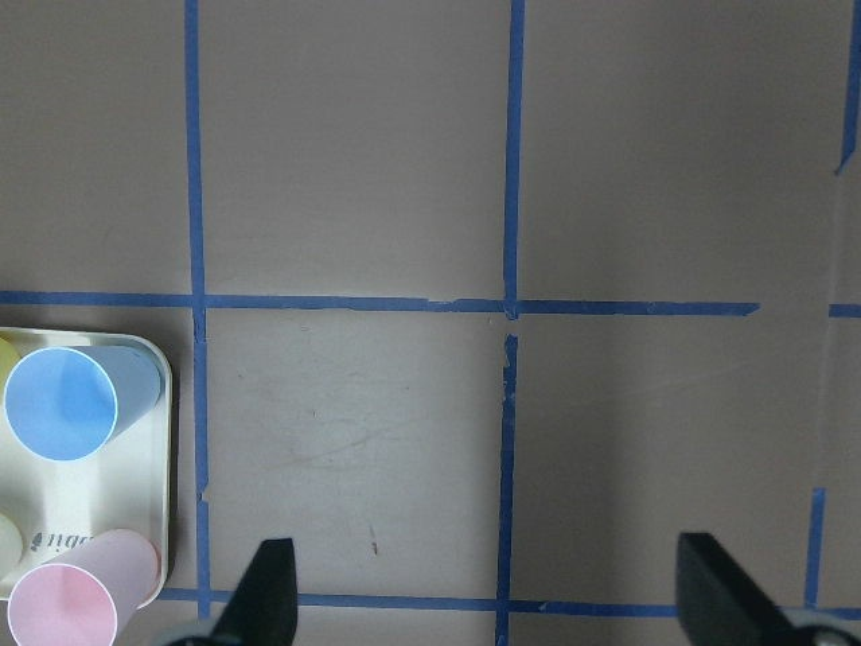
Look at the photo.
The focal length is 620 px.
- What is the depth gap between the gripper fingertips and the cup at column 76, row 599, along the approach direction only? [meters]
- Approximately 0.284 m
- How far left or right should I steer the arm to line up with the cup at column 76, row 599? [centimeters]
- Left 28.3 cm
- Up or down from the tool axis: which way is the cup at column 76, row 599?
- Down
